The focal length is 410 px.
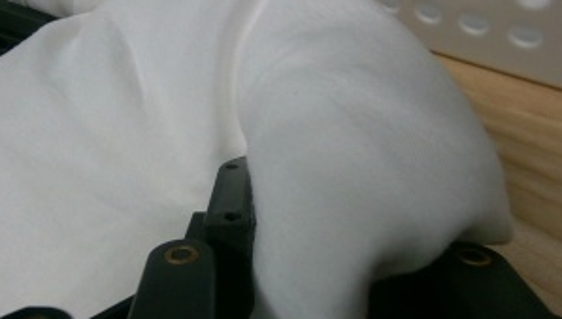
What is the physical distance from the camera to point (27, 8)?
5.79 inches

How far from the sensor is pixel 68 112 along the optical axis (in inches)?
4.82

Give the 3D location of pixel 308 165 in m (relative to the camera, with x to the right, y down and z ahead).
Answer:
(0.005, 0.001, 0.072)

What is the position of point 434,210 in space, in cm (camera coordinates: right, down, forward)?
(2.6, 0.9, 7.0)

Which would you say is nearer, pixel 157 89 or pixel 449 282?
pixel 449 282

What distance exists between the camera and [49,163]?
11.8 cm

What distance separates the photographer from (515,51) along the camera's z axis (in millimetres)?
130

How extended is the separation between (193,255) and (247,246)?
0.034ft

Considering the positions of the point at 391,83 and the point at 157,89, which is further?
the point at 157,89

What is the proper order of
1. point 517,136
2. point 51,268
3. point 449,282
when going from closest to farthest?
point 449,282, point 51,268, point 517,136

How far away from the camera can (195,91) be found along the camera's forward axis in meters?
0.10

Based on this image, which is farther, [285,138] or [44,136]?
[44,136]

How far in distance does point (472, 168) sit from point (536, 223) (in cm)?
6.1

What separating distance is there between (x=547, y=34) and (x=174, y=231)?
0.12m

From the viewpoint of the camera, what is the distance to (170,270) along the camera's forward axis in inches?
2.57

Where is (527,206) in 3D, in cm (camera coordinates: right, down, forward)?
(7.1, 1.4, 12.1)

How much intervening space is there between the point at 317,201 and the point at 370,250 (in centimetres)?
1.2

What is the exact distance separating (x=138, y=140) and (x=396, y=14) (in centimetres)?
10.0

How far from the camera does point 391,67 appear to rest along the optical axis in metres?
0.08

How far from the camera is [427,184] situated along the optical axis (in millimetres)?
70

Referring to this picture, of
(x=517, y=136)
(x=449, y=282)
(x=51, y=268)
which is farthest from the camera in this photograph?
(x=517, y=136)

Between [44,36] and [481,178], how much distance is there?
13.8 cm

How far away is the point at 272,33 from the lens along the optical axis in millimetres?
94
